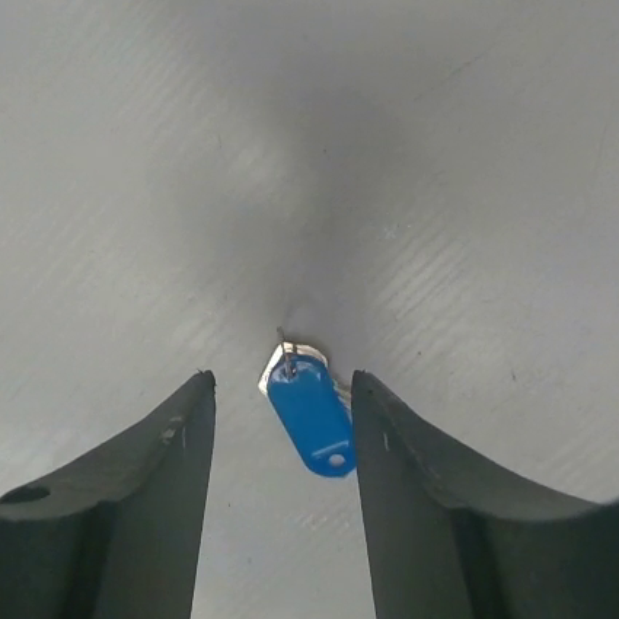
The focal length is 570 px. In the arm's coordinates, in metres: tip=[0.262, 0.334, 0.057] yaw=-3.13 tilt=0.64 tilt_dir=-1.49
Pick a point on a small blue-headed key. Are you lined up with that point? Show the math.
Small blue-headed key: pixel (296, 382)
Spot straight below the gripper: (290, 338)
Offset right in the picture ≈ 0.003 m
Offset up in the picture ≈ -0.015 m
Picture right, in the arm's axes = (cos(yaw), sin(yaw)) = (cos(-3.13), sin(-3.13)) = (-1.000, -0.012)
Picture up, in the arm's axes = (-sin(yaw), cos(yaw)) = (0.012, -1.000)
Move = offset right × picture right + offset up × picture up = 0.003 × (-1.000, -0.012) + (-0.015) × (0.012, -1.000) = (-0.003, 0.015) m
New position = tip + move = (0.262, 0.334) + (-0.003, 0.015) = (0.259, 0.349) m
Distance to move = √((-0.003)² + 0.015²) = 0.015 m
Lined up (within 0.02 m)? 0.015 < 0.02, so yes
